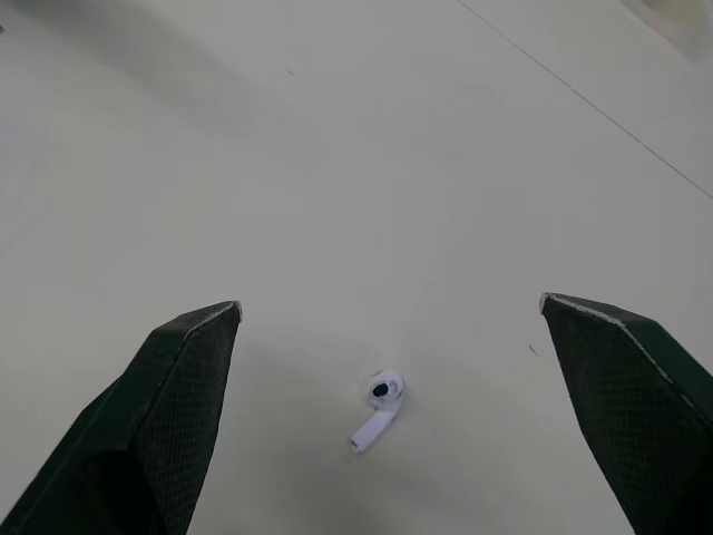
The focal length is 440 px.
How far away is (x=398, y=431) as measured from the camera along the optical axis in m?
0.15

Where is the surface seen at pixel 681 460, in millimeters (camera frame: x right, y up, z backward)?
(45, -27, -60)

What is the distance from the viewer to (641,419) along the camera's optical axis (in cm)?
6.8

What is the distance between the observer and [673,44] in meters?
0.40

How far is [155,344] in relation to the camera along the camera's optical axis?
2.81 inches

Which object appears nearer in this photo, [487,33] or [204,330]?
[204,330]

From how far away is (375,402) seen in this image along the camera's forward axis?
15.3 cm

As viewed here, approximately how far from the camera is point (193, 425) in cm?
7.3

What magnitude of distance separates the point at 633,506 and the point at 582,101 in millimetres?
304

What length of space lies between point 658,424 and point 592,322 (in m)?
0.02

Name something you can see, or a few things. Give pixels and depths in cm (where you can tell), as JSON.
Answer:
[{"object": "table", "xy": [333, 167]}, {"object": "earbud", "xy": [379, 407], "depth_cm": 15.3}]

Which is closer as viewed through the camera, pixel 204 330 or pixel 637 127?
pixel 204 330

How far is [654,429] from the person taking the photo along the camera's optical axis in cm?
6.5

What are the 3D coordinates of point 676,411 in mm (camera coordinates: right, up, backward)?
(45, -20, -61)

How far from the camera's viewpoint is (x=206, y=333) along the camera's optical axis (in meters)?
0.08

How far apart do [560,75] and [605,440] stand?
0.30 m
